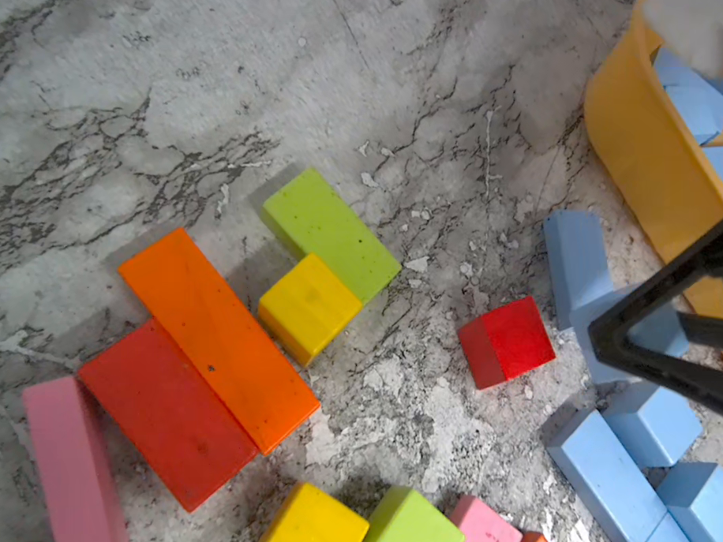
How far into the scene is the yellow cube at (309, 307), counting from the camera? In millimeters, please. 204
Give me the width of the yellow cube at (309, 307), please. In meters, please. 0.033
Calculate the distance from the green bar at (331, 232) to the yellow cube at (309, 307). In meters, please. 0.039
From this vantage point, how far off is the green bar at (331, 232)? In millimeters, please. 228
